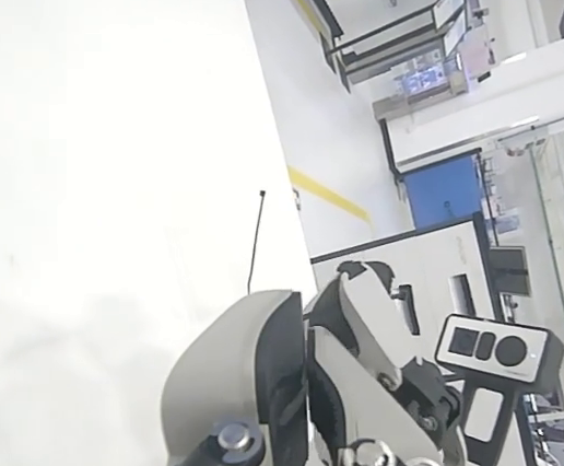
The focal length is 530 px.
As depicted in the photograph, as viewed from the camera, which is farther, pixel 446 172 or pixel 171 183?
pixel 446 172

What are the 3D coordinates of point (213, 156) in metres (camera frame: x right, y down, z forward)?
(-0.061, -0.065, 0.471)

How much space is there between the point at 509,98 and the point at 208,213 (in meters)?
3.960

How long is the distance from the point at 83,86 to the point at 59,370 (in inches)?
7.21

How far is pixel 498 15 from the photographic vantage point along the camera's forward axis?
15.616ft

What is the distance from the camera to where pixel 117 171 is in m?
0.339

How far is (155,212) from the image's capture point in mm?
361

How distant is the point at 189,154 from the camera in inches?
16.99

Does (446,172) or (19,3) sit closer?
(19,3)

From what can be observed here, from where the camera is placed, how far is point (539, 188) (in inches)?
182.55

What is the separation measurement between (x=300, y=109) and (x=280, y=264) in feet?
7.448

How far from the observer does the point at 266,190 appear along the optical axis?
558 millimetres

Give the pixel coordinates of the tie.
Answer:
[262, 194]

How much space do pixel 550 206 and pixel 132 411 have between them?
5041 millimetres

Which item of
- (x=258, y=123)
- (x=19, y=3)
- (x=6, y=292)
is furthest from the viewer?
(x=258, y=123)

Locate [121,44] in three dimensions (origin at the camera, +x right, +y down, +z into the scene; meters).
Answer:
(-0.114, -0.132, 0.392)

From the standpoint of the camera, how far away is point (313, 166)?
267.4 centimetres

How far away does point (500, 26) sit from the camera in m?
4.757
